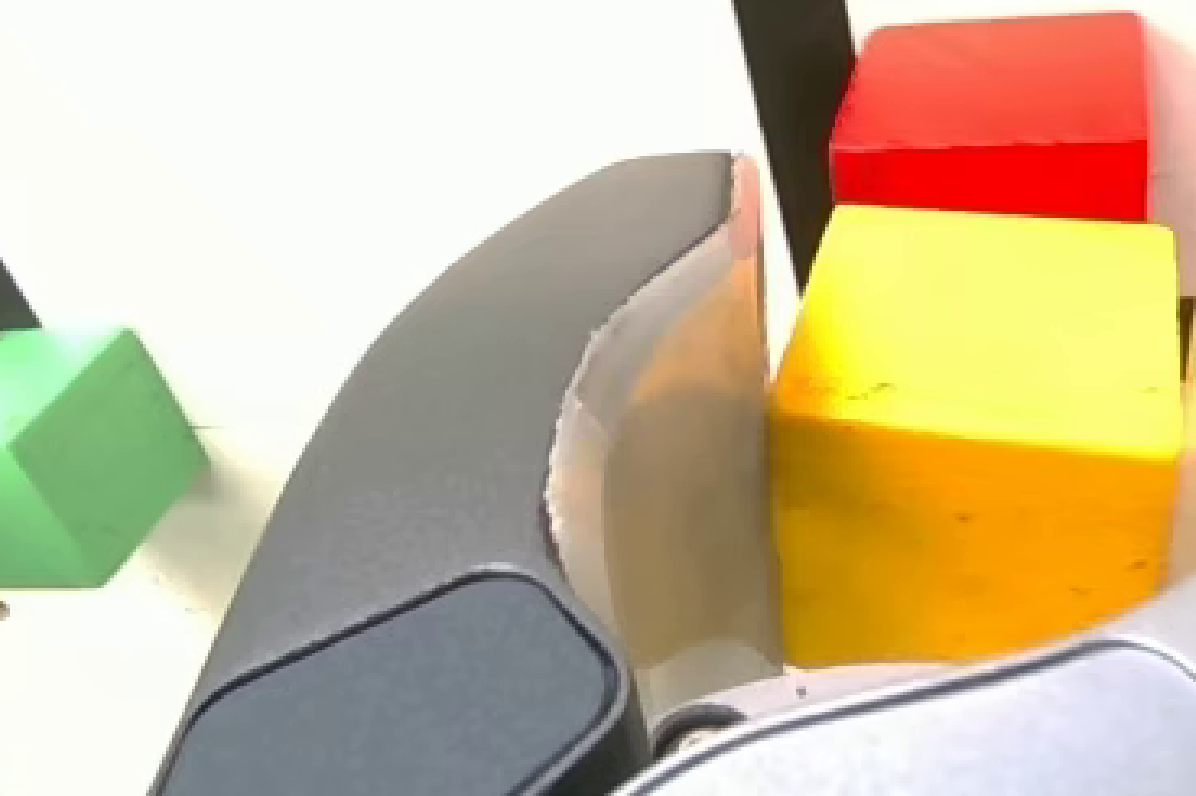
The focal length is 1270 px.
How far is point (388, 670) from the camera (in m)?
0.07
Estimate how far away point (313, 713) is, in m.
0.07
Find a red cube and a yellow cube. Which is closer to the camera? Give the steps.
Red cube: pixel (996, 112), depth ≈ 16.5 cm
Yellow cube: pixel (983, 433), depth ≈ 11.5 cm
Compare the depths: 11.5 < 16.5
Answer: yellow cube
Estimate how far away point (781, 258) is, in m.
0.23
